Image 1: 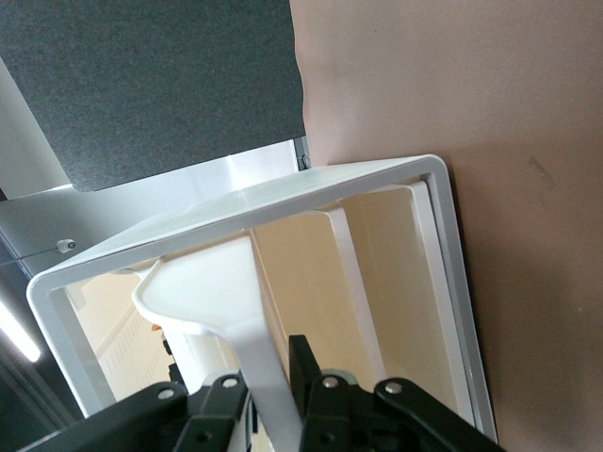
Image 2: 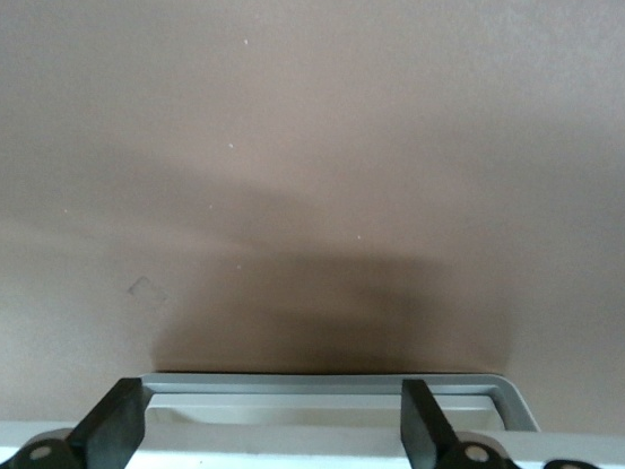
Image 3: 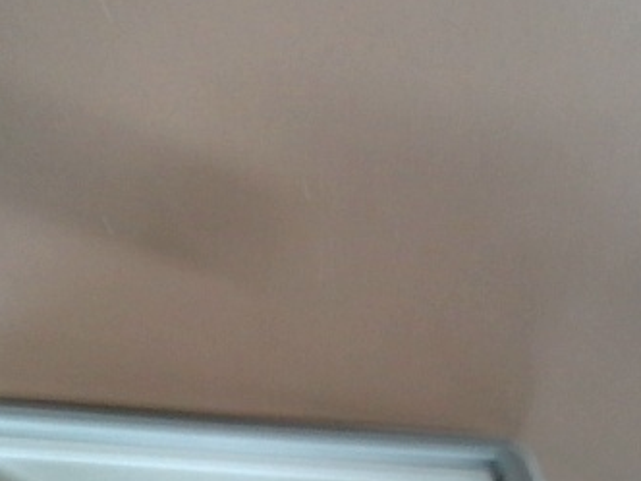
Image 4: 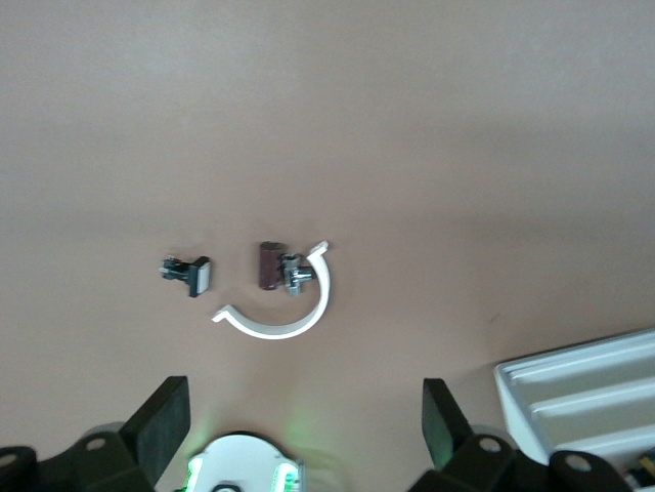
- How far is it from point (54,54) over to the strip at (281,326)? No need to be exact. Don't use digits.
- forty-four centimetres
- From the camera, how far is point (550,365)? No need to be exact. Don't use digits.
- fifty-seven centimetres
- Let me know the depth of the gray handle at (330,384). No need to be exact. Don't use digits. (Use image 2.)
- thirty-two centimetres
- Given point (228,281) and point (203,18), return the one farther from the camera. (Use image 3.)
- point (228,281)
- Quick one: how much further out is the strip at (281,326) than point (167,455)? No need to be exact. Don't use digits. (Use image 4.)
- forty-six centimetres
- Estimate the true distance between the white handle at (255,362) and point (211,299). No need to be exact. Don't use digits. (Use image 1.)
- five centimetres
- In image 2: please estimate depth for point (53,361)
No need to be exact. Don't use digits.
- thirty-four centimetres
